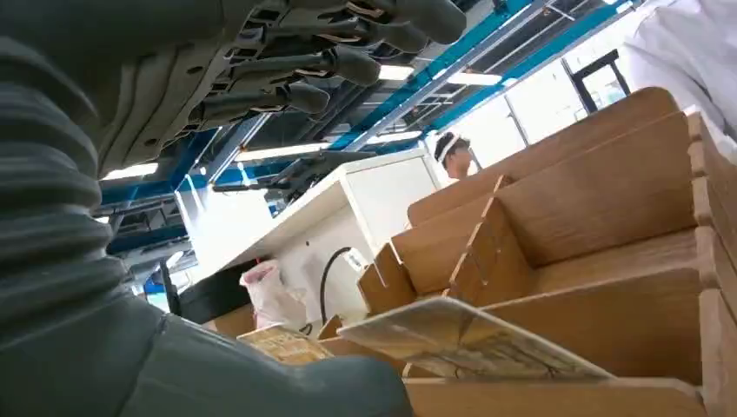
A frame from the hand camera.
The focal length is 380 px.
how far between the surface at <611, 344> and the printed card at <470, 341>
Answer in millimetres. Answer: Roughly 62 millimeters.
Estimate the distance between the camera and the printed card at <470, 341>. Answer in millimetres. Answer: Roughly 99 millimeters.
Which one is less deep in the scene, the surface at <461, 203> or the surface at <611, 344>? Answer: The surface at <611, 344>.
How far does the camera sit from the surface at <477, 376>? Answer in millimetres. Answer: Roughly 124 millimeters.
From the camera, how far is the surface at <406, 267>? Answer in millimetres. Answer: Roughly 323 millimeters.
Estimate how far from the lens the surface at <588, 307> is. Answer in millimetres. Answer: Roughly 126 millimeters.
In three-dimensional space, how far apart are the surface at <502, 374> and the surface at <477, 376>? Answer in millimetres. Answer: Roughly 10 millimeters.
